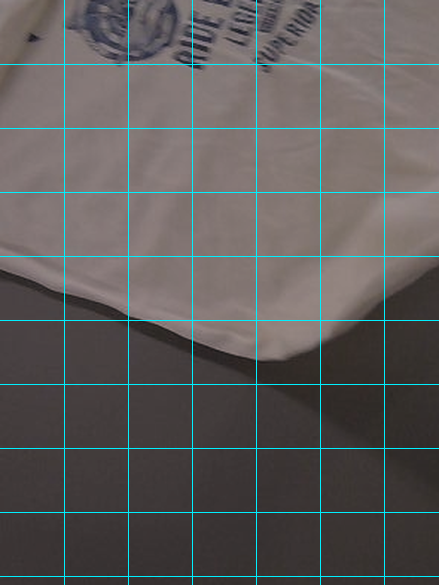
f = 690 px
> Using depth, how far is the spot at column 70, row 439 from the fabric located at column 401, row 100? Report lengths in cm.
23.6 centimeters.
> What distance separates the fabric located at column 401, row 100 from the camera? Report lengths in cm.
36.0 centimeters.
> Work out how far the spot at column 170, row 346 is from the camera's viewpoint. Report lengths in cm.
31.6 centimeters.
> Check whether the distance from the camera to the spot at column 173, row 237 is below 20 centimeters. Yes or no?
No.
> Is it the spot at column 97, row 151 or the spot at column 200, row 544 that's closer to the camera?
The spot at column 200, row 544.
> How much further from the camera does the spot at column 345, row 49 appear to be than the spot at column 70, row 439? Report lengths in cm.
6.3 centimeters.
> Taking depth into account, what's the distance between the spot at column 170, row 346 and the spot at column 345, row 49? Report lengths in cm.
18.7 centimeters.
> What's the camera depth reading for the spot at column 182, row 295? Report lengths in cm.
33.5 centimeters.
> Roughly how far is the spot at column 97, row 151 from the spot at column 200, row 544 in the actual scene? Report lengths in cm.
20.0 centimeters.
